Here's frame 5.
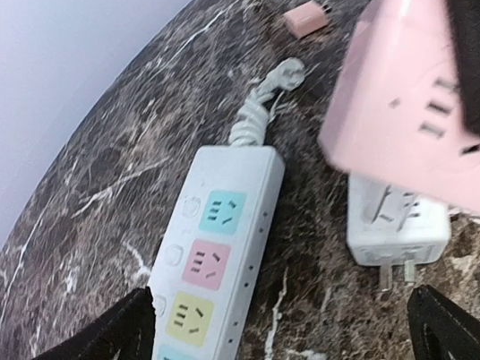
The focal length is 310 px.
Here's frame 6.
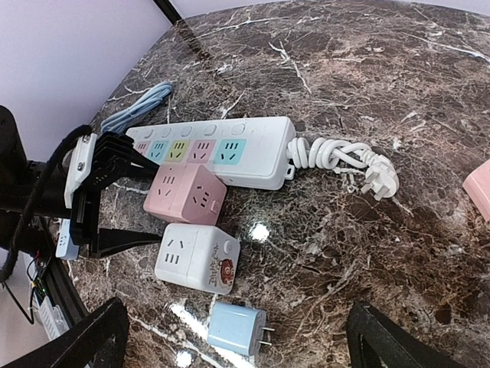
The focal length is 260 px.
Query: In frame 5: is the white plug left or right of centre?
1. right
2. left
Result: 1.
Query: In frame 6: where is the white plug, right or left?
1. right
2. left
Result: 1.
